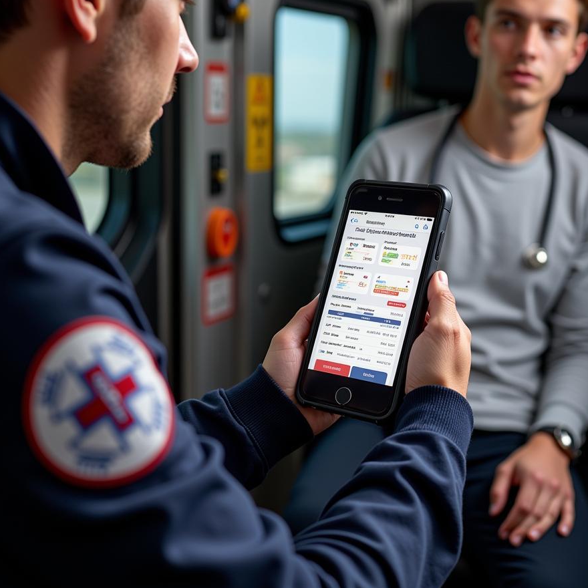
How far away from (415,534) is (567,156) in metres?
1.51

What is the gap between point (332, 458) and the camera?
180 cm

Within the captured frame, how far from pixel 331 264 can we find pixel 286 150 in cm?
154

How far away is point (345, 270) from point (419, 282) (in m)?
0.11

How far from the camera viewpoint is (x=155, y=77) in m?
0.86

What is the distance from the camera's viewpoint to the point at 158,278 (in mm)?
2085

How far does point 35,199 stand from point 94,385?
0.20m

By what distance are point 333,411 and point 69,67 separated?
1.75ft

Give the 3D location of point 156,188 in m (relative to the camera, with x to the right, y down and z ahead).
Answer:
(-0.36, -0.27, 2.03)

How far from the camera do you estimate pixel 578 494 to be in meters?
1.80

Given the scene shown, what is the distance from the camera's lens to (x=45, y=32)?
755mm

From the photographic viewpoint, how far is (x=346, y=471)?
1.70 meters

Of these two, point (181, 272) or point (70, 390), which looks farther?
point (181, 272)

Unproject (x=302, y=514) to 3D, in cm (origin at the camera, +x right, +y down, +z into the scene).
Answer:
(2, 47, 169)

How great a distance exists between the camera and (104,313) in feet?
1.95

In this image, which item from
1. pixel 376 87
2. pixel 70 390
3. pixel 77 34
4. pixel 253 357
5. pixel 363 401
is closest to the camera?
pixel 70 390

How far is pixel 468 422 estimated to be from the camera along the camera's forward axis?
872 mm

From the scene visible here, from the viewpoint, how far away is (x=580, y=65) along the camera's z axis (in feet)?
7.45

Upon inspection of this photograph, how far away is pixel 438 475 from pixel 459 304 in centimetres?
101

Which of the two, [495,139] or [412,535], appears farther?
[495,139]

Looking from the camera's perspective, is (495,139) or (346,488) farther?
(495,139)

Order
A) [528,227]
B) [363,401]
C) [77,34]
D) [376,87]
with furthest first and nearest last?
1. [376,87]
2. [528,227]
3. [363,401]
4. [77,34]

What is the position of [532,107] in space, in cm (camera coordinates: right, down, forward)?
(60, -47, 201)
